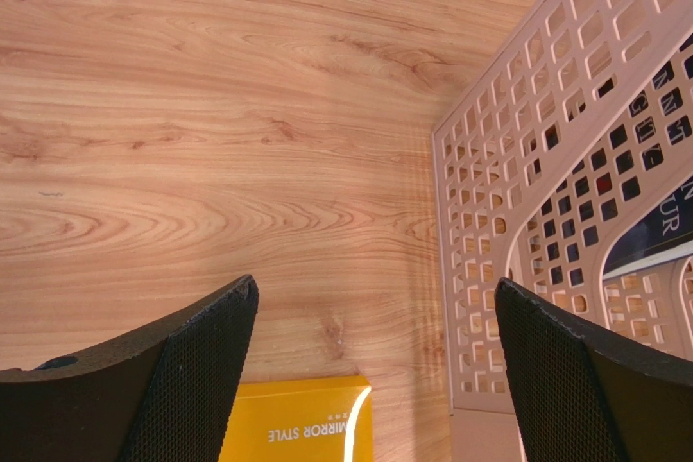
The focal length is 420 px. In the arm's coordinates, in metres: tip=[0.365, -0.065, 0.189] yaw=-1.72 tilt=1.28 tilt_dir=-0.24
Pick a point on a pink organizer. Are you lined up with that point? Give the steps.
Pink organizer: at (563, 132)
Going straight down, the gripper lands at: (303, 347)
Gap right in the image ≈ 0.102 m
Gap up in the image ≈ 0.093 m
Image right, in the arm's axes = (cos(yaw), sin(yaw)) = (cos(-1.72), sin(-1.72)) = (-0.149, -0.989)
Image up, in the arm's axes = (-sin(yaw), cos(yaw)) = (0.989, -0.149)
Move = gap right · image right + gap up · image up = 0.102 · (-0.149, -0.989) + 0.093 · (0.989, -0.149) = (0.077, -0.115) m
New position = tip + move = (0.365, -0.065) + (0.077, -0.115) = (0.442, -0.180) m
Distance to move = √(0.077² + (-0.115)²) = 0.138 m
Lined up (within 0.02 m)? 0.138 ≥ 0.02, so no
